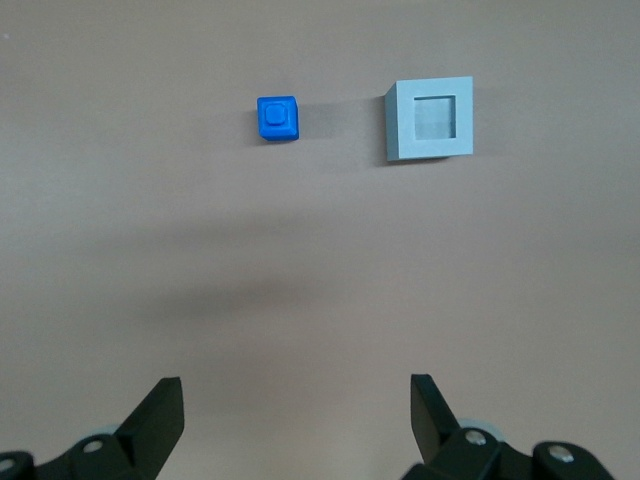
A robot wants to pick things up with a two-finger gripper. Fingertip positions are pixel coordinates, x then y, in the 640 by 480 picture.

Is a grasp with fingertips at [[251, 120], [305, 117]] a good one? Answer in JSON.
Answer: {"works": true}

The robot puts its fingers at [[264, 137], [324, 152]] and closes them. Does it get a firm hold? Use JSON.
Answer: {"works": false, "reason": "finger_hits_object"}

